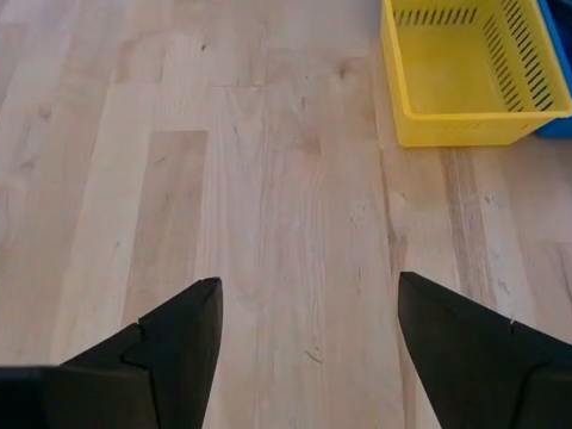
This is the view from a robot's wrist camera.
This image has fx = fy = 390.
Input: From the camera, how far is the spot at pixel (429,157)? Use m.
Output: 0.31 metres
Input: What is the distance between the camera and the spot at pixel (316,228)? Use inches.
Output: 11 inches
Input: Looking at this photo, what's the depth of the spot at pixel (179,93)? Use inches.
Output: 13 inches
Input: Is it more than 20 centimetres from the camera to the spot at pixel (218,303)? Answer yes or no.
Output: no
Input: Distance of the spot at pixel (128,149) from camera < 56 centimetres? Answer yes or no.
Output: yes
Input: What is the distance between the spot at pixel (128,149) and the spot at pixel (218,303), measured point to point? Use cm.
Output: 26 centimetres
